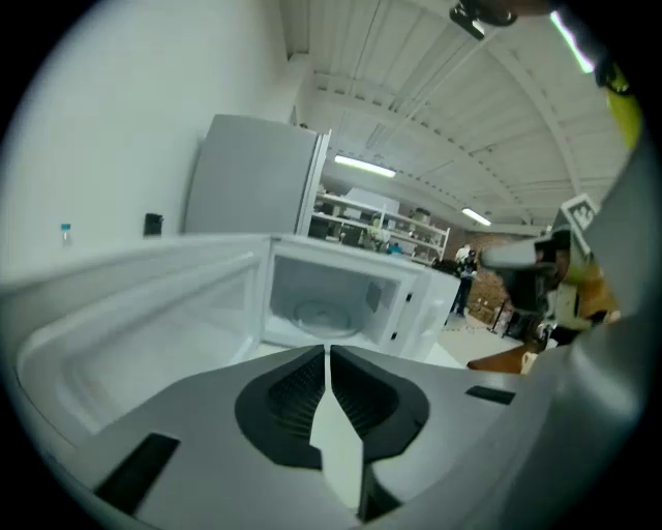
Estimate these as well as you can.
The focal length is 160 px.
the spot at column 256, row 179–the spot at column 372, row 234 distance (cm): 142.4
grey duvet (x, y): grey duvet not visible
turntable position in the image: column 323, row 312
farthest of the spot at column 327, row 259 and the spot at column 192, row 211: spot at column 192, row 211
